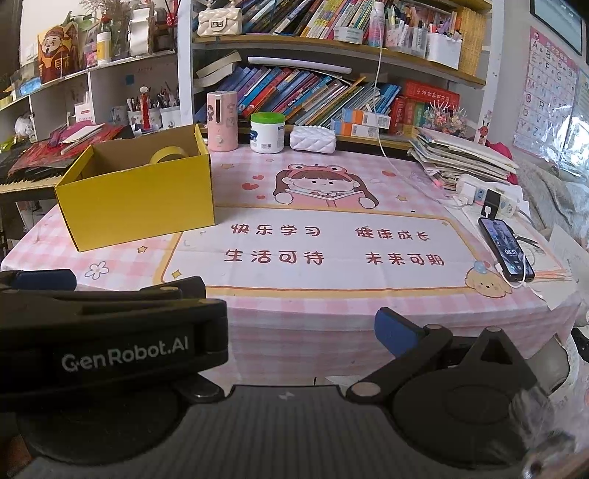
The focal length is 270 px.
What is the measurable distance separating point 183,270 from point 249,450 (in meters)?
0.339

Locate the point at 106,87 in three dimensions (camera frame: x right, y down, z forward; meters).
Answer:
(-0.708, -0.619, 0.782)

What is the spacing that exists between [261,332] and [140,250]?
0.220 metres

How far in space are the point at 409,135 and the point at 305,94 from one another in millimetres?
402

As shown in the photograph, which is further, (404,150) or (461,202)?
(404,150)

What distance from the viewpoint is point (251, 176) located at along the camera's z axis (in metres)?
0.594

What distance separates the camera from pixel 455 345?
75 millimetres

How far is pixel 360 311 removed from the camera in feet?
1.030

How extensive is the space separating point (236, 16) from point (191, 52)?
0.550 ft

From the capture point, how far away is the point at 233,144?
727mm

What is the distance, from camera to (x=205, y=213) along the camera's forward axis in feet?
1.367

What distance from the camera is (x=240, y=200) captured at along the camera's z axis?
50.4 cm

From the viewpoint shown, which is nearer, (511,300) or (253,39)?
(511,300)

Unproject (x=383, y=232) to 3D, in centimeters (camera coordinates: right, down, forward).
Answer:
(17.0, -2.1, 45.2)

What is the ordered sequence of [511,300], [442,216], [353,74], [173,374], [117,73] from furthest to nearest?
[117,73]
[353,74]
[442,216]
[511,300]
[173,374]

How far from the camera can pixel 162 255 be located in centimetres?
37.2

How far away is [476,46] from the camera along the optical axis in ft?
1.810

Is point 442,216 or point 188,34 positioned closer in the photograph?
point 442,216

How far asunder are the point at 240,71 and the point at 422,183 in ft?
2.083

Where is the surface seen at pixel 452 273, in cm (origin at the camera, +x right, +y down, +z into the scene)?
(26.5, 4.6, 37.4)

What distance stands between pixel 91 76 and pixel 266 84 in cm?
66.8

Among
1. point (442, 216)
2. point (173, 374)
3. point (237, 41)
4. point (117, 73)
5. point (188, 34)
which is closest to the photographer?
point (173, 374)

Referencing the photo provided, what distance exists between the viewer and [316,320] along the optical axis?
12.36 inches
